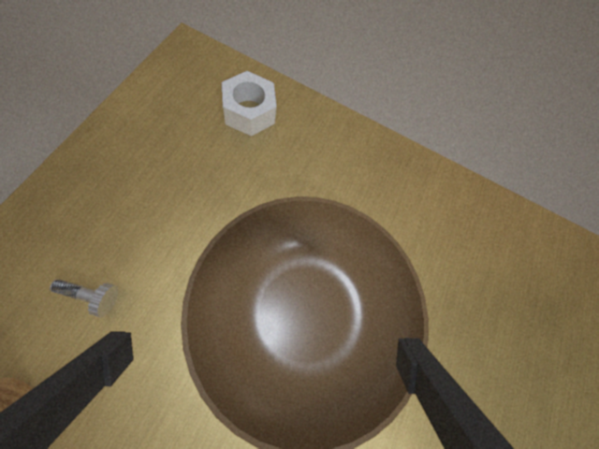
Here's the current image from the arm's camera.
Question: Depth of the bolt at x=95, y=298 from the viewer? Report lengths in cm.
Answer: Approximately 17.3 cm

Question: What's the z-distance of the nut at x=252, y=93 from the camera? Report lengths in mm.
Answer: Approximately 246 mm

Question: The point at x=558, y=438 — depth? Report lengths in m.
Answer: Approximately 0.201 m

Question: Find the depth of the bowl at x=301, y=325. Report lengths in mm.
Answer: Approximately 198 mm

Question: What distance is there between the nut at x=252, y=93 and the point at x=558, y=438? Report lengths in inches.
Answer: Approximately 12.6 in

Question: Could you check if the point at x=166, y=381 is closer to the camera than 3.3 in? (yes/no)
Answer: No

